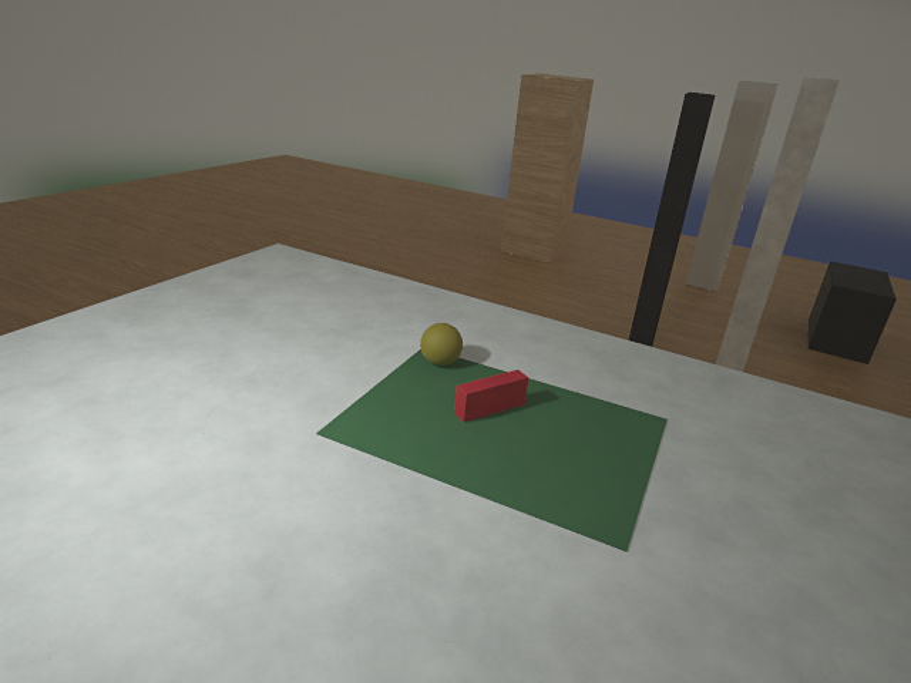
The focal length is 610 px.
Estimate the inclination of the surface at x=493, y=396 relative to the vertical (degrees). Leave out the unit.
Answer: 0
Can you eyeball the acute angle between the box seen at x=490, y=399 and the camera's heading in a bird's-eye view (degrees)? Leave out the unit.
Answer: 55
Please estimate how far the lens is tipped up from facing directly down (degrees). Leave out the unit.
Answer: 63
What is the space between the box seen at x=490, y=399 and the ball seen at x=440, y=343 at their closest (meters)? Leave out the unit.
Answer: 0.099
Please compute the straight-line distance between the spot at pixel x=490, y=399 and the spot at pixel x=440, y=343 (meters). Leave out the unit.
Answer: 0.136
